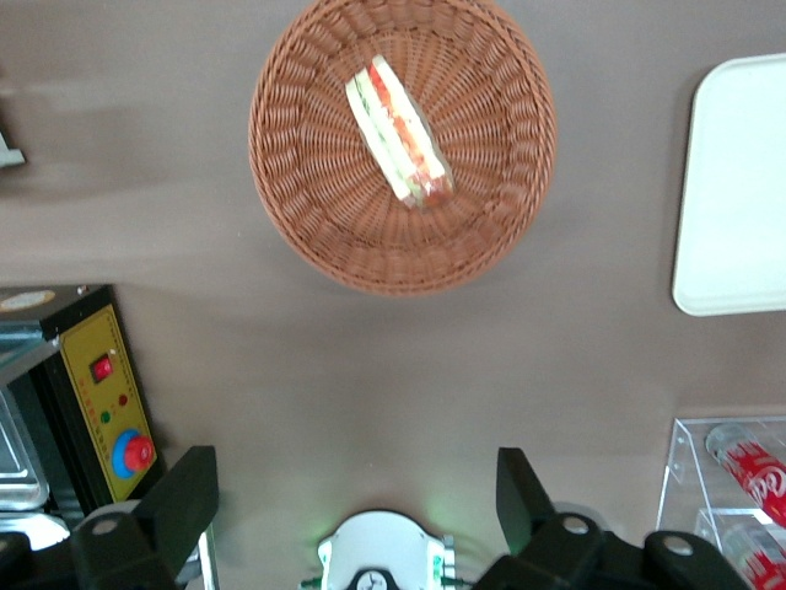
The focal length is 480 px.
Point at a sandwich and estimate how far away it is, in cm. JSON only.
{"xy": [399, 130], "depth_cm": 40.5}
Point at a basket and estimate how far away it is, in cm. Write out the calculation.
Pixel: (296, 184)
Edge pixels: (249, 147), (555, 147)
Size in pixels = 555 − 249 = 306 px
Physical size ≈ 29.2 cm
Depth = focal length × physical size ÷ size in pixels = 480 × 29.2 ÷ 306 = 45.8 cm
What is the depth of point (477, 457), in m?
0.65
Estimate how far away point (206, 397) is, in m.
0.63
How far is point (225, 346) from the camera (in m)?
0.60
